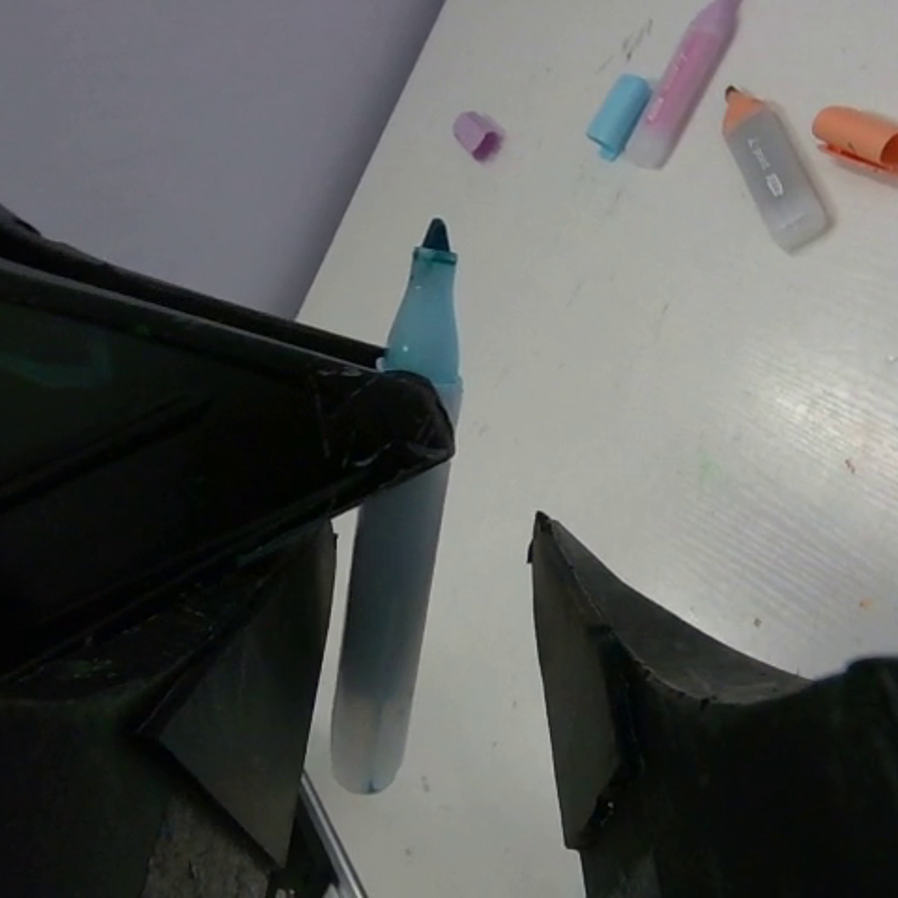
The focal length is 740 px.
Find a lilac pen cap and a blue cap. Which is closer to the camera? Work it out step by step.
Lilac pen cap: pixel (476, 131), depth: about 51.5 cm
Blue cap: pixel (618, 116), depth: about 42.3 cm
Compare the depths: 42.3 < 51.5
Answer: blue cap
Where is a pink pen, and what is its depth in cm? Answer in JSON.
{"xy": [706, 42], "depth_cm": 39.1}
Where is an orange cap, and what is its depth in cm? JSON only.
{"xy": [855, 135], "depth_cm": 30.9}
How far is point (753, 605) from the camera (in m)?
0.315
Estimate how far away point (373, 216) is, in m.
0.623
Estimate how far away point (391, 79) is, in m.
0.655
